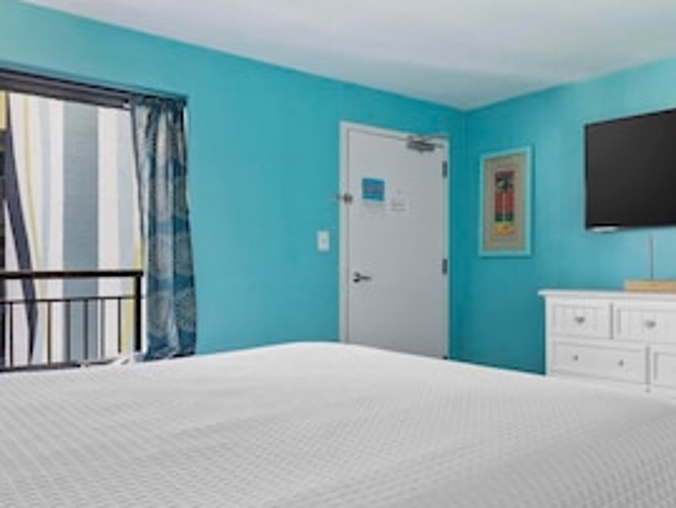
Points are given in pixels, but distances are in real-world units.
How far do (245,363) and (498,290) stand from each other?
2995 millimetres

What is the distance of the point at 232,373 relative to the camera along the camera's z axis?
79.5 inches

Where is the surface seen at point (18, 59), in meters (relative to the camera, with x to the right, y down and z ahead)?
(-1.42, -0.89, 3.31)

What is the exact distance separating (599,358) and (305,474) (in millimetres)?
2915

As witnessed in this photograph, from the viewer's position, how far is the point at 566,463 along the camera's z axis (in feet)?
3.53

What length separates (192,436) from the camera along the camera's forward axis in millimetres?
1286

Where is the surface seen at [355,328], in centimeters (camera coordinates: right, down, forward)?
(15, 50, 444)

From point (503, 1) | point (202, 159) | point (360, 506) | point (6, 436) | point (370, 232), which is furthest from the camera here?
point (370, 232)

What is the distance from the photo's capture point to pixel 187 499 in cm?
94

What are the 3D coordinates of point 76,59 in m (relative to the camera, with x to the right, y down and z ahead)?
(-1.22, -0.93, 3.44)

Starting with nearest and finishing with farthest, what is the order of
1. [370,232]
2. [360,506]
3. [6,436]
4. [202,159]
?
[360,506], [6,436], [202,159], [370,232]

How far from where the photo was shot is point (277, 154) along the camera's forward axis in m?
4.09

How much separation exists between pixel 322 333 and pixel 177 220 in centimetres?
116

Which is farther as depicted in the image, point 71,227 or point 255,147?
point 71,227

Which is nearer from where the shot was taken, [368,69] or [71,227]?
[368,69]

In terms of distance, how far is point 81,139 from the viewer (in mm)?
4928

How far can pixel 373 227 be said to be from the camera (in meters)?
4.53

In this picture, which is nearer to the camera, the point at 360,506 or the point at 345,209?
the point at 360,506

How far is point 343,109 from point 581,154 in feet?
5.29

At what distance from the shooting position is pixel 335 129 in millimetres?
4342

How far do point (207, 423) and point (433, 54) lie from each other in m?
2.95

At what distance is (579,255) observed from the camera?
4225 mm

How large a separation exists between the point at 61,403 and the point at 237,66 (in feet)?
8.92
